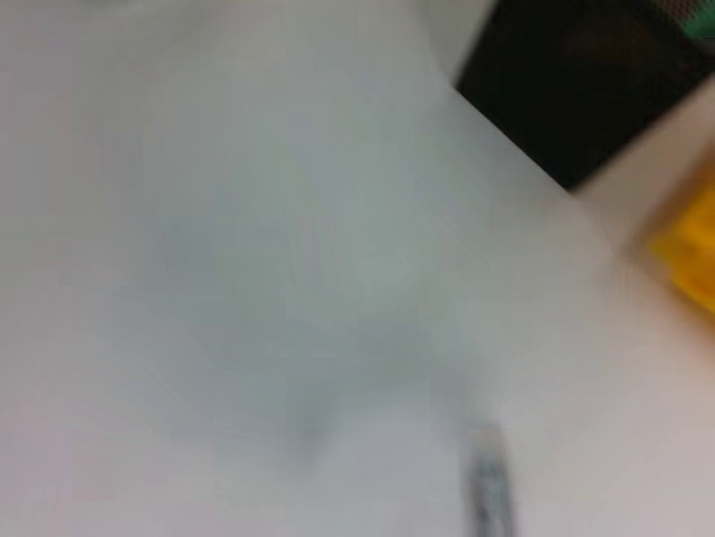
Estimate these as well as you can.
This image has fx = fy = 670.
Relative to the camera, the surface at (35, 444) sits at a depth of 24.8 centimeters.
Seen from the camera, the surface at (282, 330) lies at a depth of 26.5 centimeters.
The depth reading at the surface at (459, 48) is 30.1 centimeters.
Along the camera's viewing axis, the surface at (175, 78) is 28.5 centimeters out.
